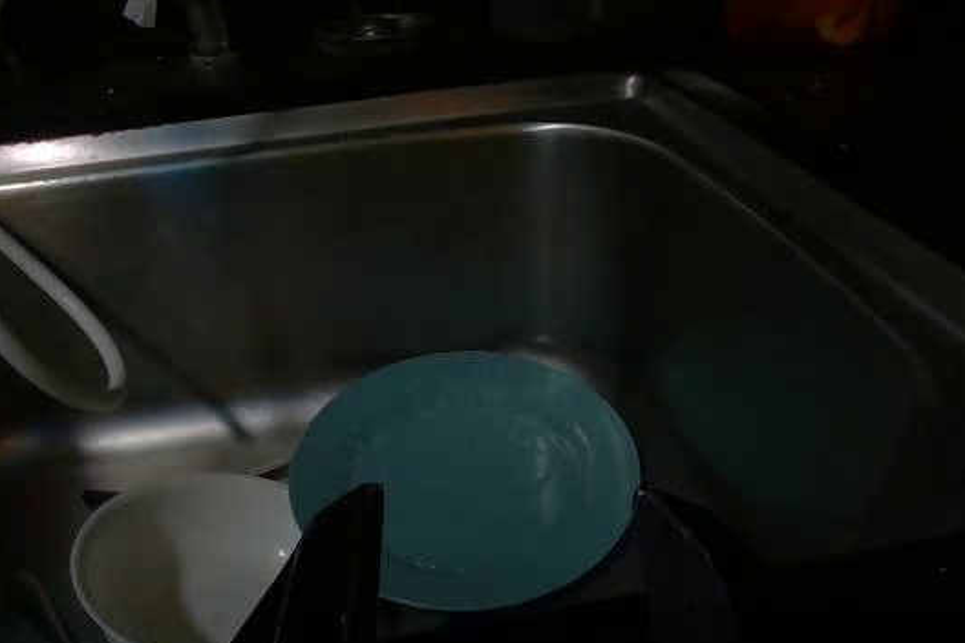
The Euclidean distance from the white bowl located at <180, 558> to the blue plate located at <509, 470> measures 193 mm.
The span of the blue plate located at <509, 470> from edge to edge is 200 mm.
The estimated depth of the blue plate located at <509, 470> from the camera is 455 mm.
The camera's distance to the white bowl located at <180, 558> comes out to 402 mm.
